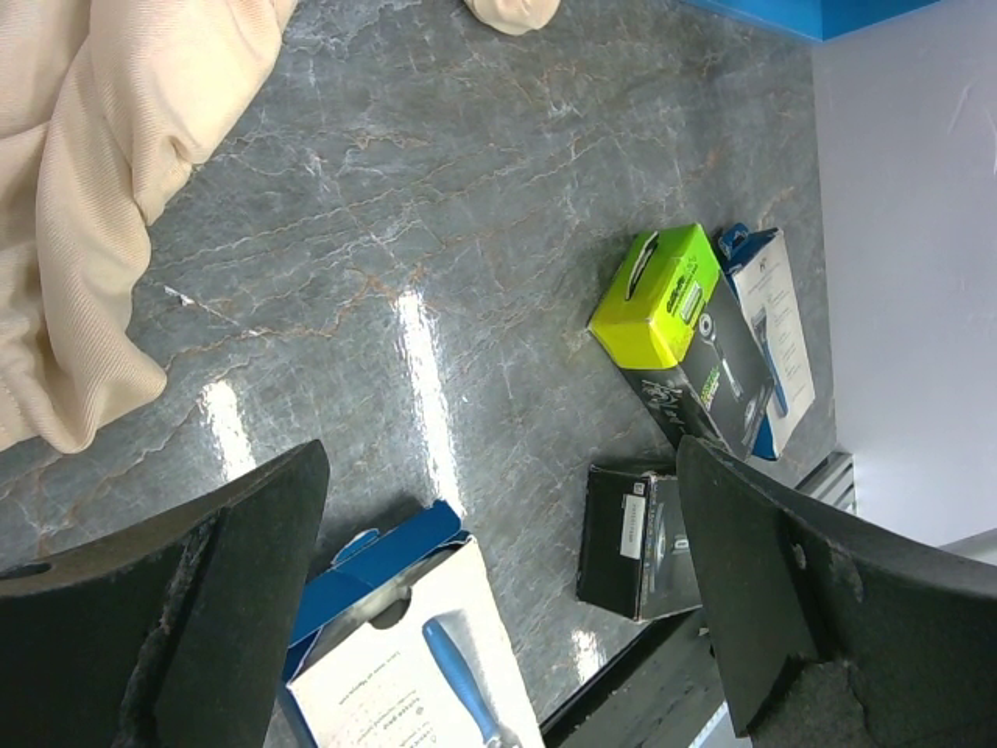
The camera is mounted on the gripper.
Suppose you stand behind the camera facing the same way. Which shoulder, left or right, is the beige cloth at (122, 92) closer to? Answer: left
Should someone behind the camera, looking the same way, grab the beige cloth at (122, 92) with their right or left hand to avoid reaching across their body? Answer: left
